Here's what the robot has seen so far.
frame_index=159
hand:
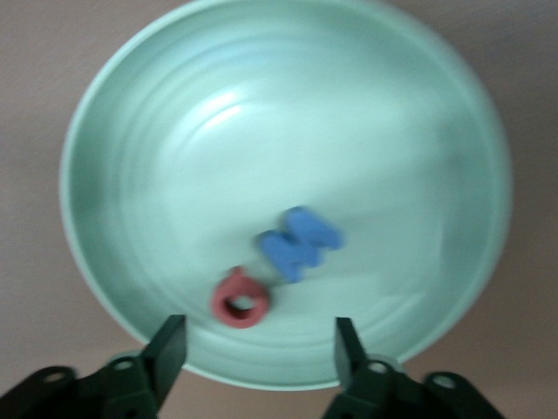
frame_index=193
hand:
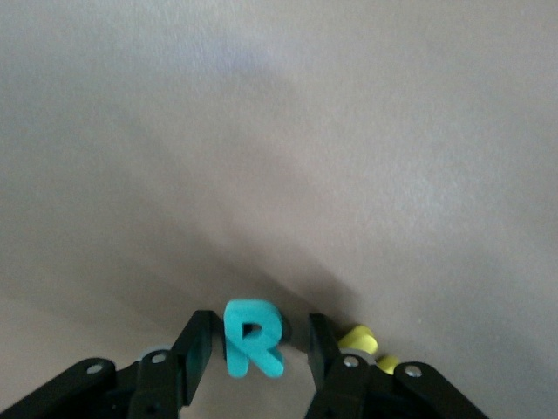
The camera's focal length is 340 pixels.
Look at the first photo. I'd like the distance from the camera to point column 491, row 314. Around 201 mm.
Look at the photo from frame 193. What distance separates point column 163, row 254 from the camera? 147 mm from the camera.
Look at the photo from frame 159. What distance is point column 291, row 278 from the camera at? Somewhere near 181 mm.
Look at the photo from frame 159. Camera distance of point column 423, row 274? About 179 mm.
